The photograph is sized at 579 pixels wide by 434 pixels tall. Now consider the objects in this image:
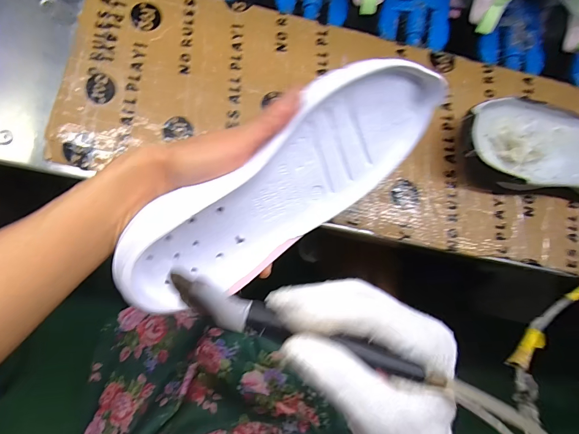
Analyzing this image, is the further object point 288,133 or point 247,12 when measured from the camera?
point 247,12

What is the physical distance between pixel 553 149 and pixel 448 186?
0.116 meters

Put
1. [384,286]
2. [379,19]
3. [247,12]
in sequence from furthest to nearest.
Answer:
[384,286] → [379,19] → [247,12]

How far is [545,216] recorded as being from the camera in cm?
41.4

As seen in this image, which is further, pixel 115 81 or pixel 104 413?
pixel 104 413

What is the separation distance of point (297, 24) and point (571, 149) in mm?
331

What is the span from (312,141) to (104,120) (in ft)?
0.711

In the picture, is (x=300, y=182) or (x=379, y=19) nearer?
(x=300, y=182)

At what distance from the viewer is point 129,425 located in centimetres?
36.4

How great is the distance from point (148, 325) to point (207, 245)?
0.236 m

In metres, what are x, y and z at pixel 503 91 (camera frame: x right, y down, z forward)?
(0.245, -0.146, 0.423)

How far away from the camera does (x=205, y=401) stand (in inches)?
15.11

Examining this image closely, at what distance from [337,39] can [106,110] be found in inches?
10.34

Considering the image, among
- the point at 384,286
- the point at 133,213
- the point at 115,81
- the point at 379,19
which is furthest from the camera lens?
the point at 384,286

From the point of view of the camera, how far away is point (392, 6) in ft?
1.476

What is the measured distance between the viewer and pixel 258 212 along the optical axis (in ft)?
0.846

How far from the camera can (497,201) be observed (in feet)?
1.338

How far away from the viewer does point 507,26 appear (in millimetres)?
474

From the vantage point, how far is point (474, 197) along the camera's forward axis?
0.405 metres

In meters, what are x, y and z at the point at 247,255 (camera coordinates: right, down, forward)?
(-0.035, 0.031, 0.270)

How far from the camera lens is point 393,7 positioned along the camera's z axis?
0.450 m

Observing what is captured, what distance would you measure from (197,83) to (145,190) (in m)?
0.173

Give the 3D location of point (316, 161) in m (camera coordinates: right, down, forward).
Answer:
(0.020, -0.044, 0.268)
